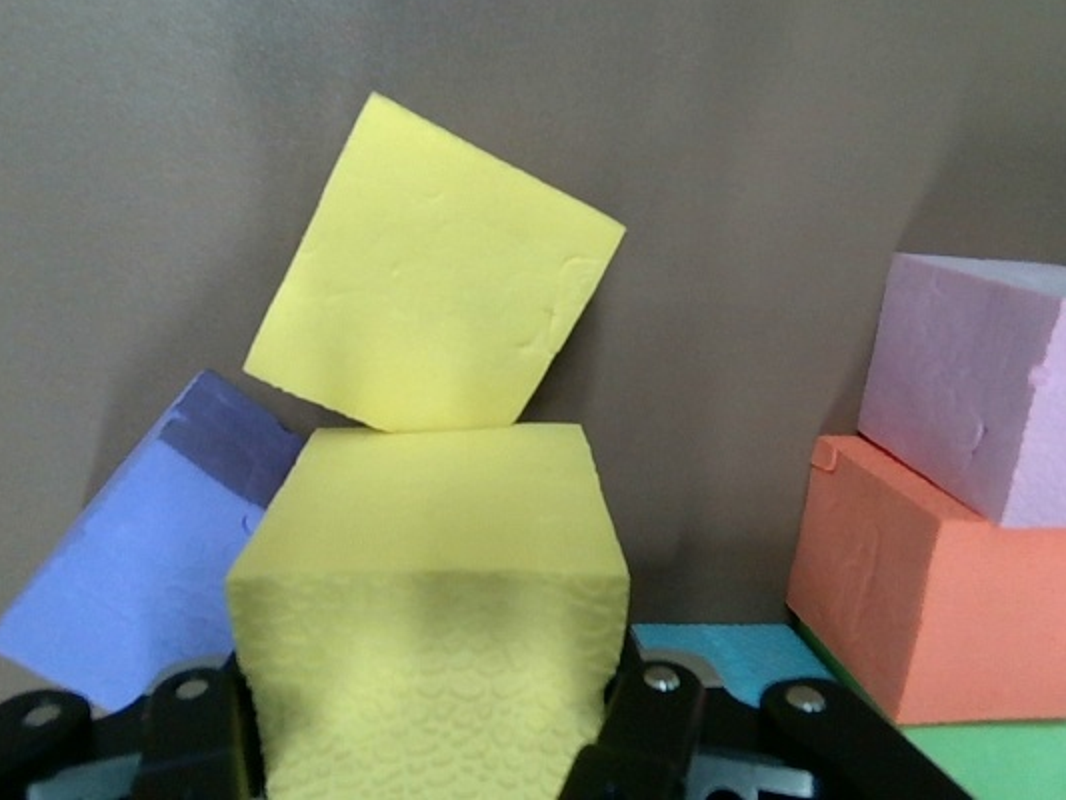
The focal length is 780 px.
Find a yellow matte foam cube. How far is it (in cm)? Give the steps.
Location: (427, 589)
Endpoints: (231, 612), (625, 612)
Size in pixels = 625 - 231 = 394 px
Real size ≈ 5.9 cm
Distance from the camera = focal length · real size / size in pixels = 780 · 5.9 / 394 = 11.7 cm
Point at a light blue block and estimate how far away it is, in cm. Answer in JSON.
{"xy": [753, 655], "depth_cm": 24.7}
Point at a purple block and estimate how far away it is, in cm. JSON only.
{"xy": [1001, 371], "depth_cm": 19.3}
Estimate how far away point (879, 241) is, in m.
0.236
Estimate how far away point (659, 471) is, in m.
0.242
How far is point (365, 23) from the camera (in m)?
0.199
